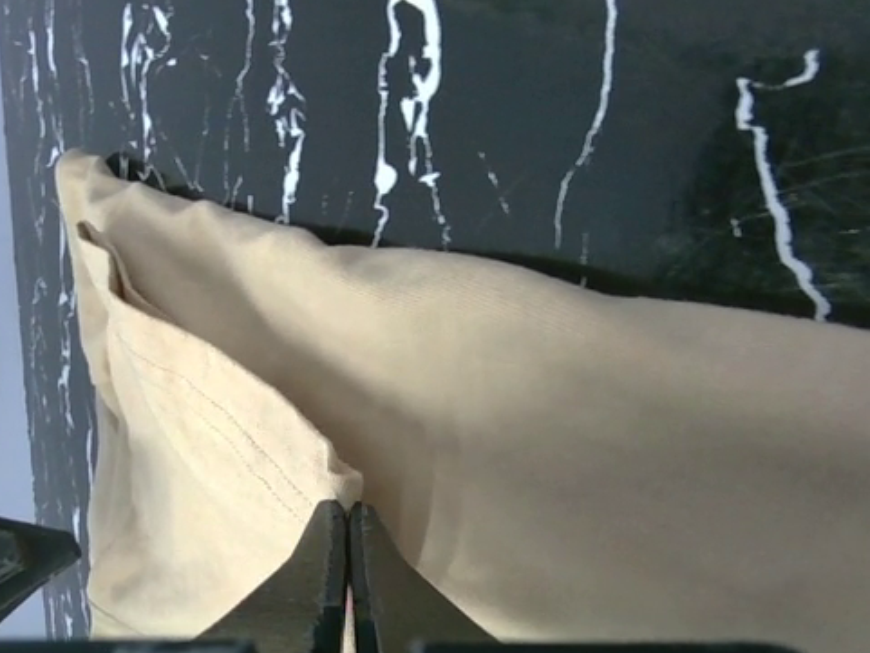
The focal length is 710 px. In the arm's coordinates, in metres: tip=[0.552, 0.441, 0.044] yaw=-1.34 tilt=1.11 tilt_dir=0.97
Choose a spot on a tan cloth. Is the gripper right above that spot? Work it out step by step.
Tan cloth: at (595, 465)
Going straight down, the gripper lands at: (393, 510)
Offset right in the picture ≈ 0.048 m
Offset up in the picture ≈ 0.018 m
Picture right, in the arm's axes = (cos(yaw), sin(yaw)) = (cos(-1.34), sin(-1.34)) = (0.229, -0.973)
Picture up, in the arm's axes = (-sin(yaw), cos(yaw)) = (0.973, 0.229)
Move = offset right × picture right + offset up × picture up = 0.048 × (0.229, -0.973) + 0.018 × (0.973, 0.229) = (0.029, -0.043) m
Target = tip + move = (0.552, 0.441) + (0.029, -0.043) = (0.581, 0.398) m
Length of the move = √(0.029² + (-0.043)²) = 0.052 m
Lined up (within 0.02 m)? 0.052 ≥ 0.02, so no
